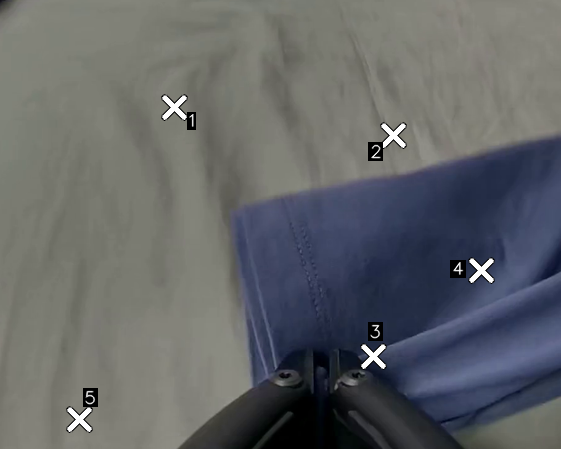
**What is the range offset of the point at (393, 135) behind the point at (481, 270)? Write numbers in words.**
five centimetres

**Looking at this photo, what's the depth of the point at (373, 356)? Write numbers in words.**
eleven centimetres

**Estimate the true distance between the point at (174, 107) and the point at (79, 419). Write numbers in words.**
eighteen centimetres

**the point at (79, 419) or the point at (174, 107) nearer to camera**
the point at (79, 419)

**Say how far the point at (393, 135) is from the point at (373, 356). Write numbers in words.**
twelve centimetres

